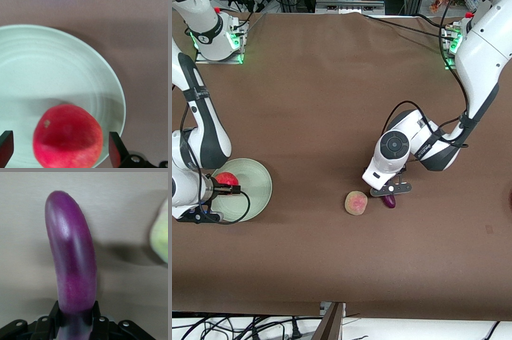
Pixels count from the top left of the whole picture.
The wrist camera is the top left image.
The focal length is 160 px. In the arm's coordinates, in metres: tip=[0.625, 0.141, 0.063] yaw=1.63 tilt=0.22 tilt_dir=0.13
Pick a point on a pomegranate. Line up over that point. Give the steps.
Pomegranate: pixel (67, 139)
Going straight down, the gripper lands at: (62, 135)
Gap right in the image ≈ 0.006 m
Gap up in the image ≈ 0.006 m, after correcting for the viewing angle (in raw pixels, the point is below the landing spot)
Image right, in the arm's axes = (cos(yaw), sin(yaw)) = (cos(1.63), sin(1.63)) = (-0.059, 0.998)
Image up, in the arm's axes = (-sin(yaw), cos(yaw)) = (-0.998, -0.059)
Move = gap right * image right + gap up * image up = 0.006 * (-0.059, 0.998) + 0.006 * (-0.998, -0.059) = (-0.006, 0.006) m
Goal = tip + move = (0.625, 0.141) + (-0.006, 0.006) = (0.619, 0.147) m
Length of the move = sqrt((-0.006)^2 + 0.006^2) = 0.008 m
Lined up already (within 0.02 m)? 0.008 < 0.02, so yes
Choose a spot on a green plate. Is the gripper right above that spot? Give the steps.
Green plate: pixel (0, 84)
Going straight down, the gripper lands at: (62, 135)
Gap right in the image ≈ -0.079 m
Gap up in the image ≈ 0.034 m
Image right, in the arm's axes = (cos(yaw), sin(yaw)) = (cos(1.63), sin(1.63)) = (-0.059, 0.998)
Image up, in the arm's axes = (-sin(yaw), cos(yaw)) = (-0.998, -0.059)
Move = gap right * image right + gap up * image up = -0.079 * (-0.059, 0.998) + 0.034 * (-0.998, -0.059) = (-0.029, -0.081) m
Goal = tip + move = (0.625, 0.141) + (-0.029, -0.081) = (0.596, 0.060) m
Length of the move = sqrt((-0.029)^2 + (-0.081)^2) = 0.086 m
Lined up (within 0.02 m)? 0.086 >= 0.02, so no
